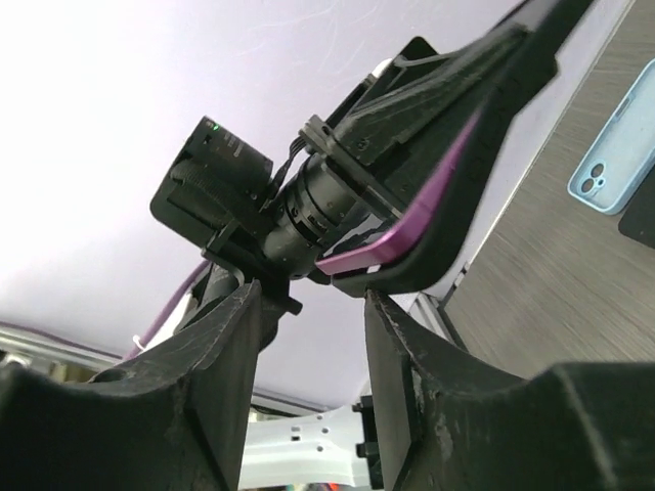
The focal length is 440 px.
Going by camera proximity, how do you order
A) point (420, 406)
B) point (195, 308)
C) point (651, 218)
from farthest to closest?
point (651, 218)
point (195, 308)
point (420, 406)

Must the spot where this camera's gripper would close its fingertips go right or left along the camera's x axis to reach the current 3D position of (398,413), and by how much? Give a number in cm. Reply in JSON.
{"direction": "right", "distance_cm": 2.0}

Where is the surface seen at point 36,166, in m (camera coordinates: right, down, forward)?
(-0.399, -0.109, 0.596)

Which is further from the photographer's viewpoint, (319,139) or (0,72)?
(0,72)

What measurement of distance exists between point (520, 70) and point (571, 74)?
1.749ft

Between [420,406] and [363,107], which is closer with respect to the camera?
[420,406]

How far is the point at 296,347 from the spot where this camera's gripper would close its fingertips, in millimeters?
638

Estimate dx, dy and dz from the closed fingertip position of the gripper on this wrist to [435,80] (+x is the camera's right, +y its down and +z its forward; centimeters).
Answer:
(4.7, -8.1, 2.1)

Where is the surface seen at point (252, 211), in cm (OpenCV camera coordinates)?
(-4.6, -2.1, 27.1)

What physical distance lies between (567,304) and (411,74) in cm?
33.7

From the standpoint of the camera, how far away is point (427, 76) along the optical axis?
0.635ft

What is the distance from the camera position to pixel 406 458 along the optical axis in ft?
0.26

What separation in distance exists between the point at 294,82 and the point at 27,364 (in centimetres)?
60.8

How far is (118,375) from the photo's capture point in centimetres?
7.3

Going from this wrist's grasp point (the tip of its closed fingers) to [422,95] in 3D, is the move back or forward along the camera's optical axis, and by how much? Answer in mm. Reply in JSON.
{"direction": "forward", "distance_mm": 21}

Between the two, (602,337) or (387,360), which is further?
(602,337)

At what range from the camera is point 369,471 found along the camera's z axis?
40.6 cm

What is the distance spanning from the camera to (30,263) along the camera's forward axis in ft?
2.15

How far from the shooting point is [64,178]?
0.61 metres

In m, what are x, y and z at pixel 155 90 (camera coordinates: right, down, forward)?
(-0.224, -0.202, 0.570)

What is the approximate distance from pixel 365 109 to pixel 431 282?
0.293ft

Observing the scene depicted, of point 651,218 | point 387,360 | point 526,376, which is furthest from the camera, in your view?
point 526,376

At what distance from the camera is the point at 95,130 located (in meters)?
0.58

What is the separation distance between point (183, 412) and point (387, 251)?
0.07 meters

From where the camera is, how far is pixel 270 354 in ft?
2.52

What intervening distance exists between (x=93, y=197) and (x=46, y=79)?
16.1 cm

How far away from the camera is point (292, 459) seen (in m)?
0.41
